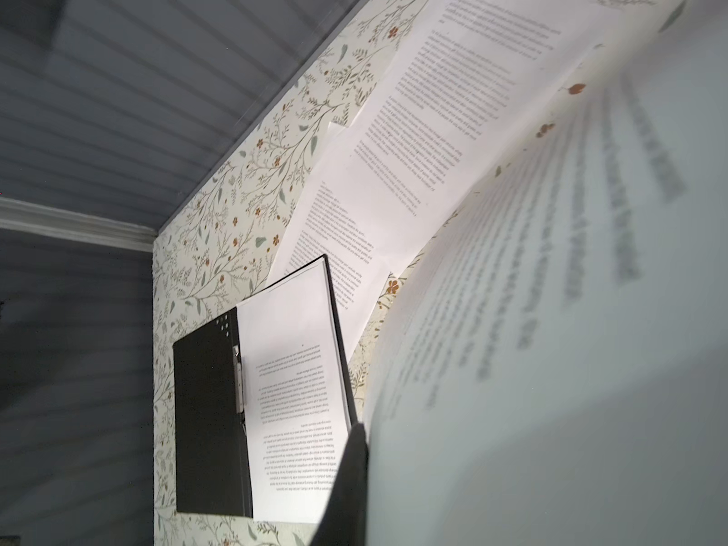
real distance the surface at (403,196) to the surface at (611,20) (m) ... 0.230
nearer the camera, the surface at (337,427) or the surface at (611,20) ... surface at (611,20)
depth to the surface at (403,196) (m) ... 0.364
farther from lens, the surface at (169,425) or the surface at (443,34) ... surface at (169,425)
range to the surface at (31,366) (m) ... 0.639
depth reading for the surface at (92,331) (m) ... 0.734
